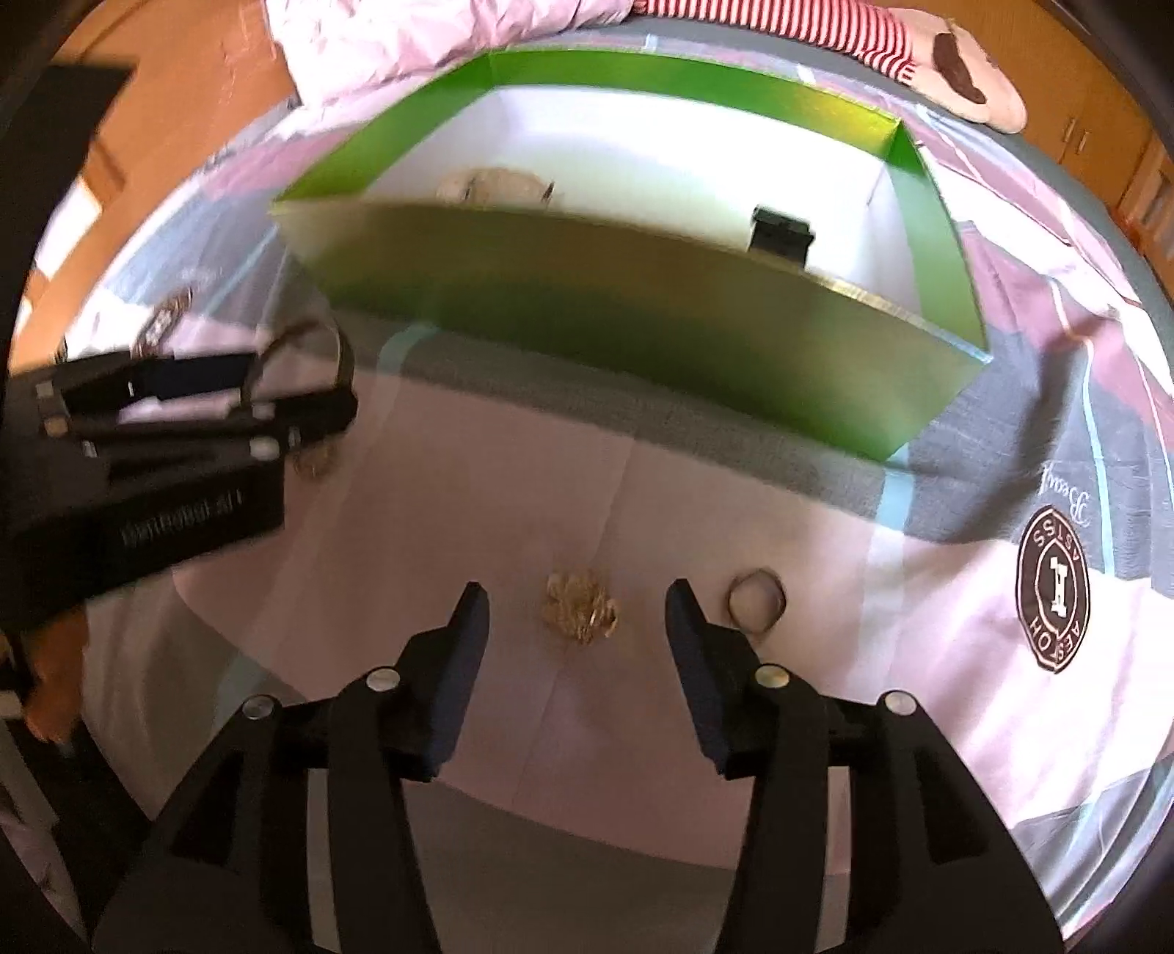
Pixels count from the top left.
The box seen at x=624, y=309 and the gold brooch seen at x=579, y=607: distance?
A. 17 centimeters
B. 3 centimeters
C. 10 centimeters
D. 5 centimeters

C

Could a parallel gripper set to 4 centimeters close around the gold brooch?
A. Yes
B. No

A

